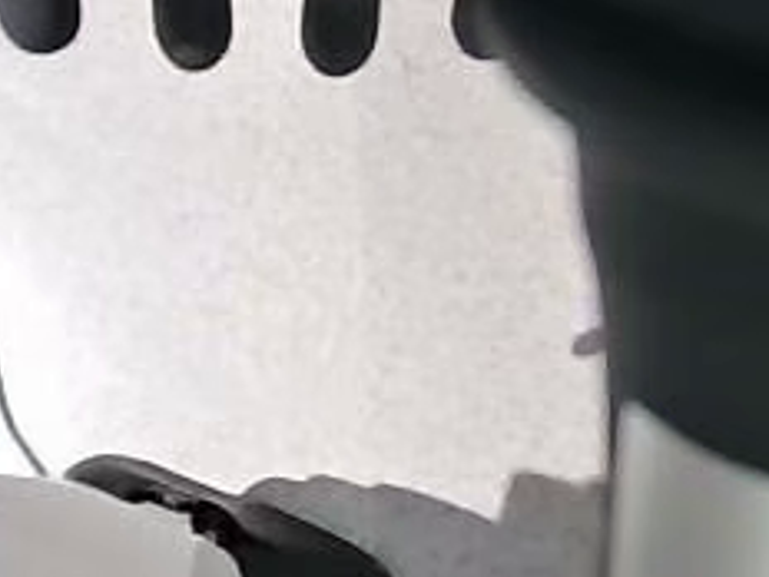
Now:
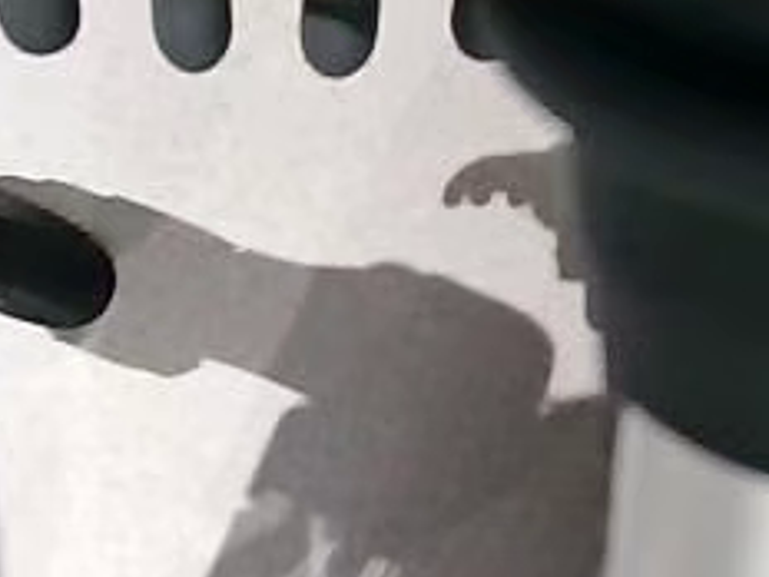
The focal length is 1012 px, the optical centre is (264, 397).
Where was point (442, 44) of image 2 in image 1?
out of view
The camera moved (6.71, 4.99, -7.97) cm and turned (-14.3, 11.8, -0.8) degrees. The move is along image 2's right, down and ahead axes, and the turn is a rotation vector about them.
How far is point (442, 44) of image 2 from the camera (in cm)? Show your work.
In image 1: out of view, so can't triangulate
Estimated depth ≈ 57.6 cm
